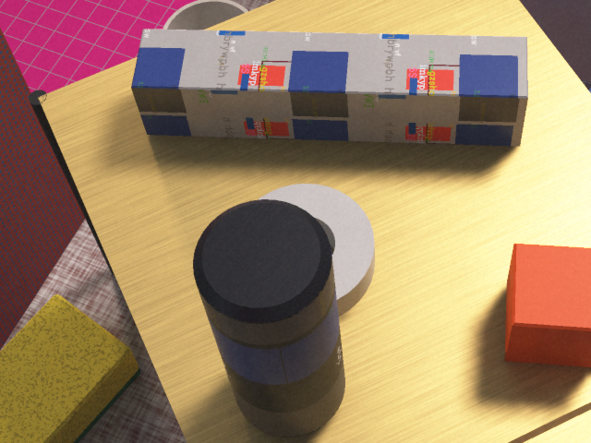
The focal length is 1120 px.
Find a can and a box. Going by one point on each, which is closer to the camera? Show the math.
Can: pixel (273, 314), depth ≈ 41.3 cm
Box: pixel (332, 86), depth ≈ 57.1 cm
Depths: 41.3 < 57.1
Closer: can
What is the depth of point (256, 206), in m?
0.434
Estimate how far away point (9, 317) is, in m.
1.512
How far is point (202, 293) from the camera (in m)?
0.421
